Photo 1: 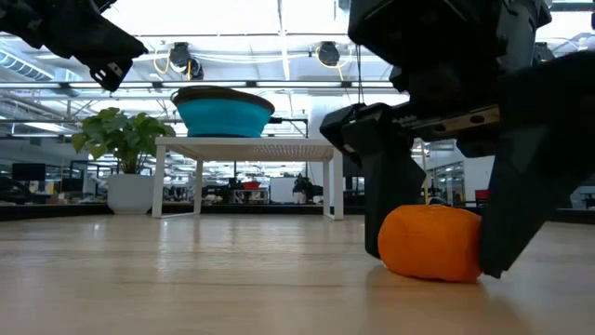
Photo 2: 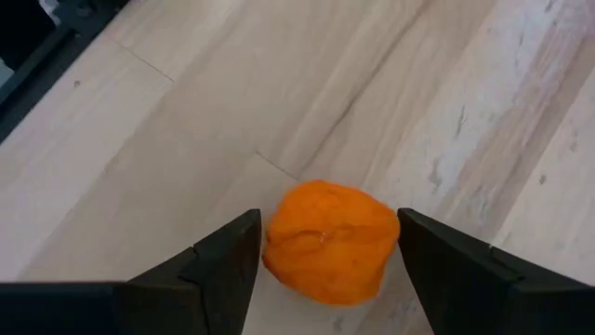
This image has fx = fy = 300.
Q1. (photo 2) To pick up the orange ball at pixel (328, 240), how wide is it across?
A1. Approx. 0.037 metres.

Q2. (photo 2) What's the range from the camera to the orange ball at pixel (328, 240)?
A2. Approx. 0.085 metres.

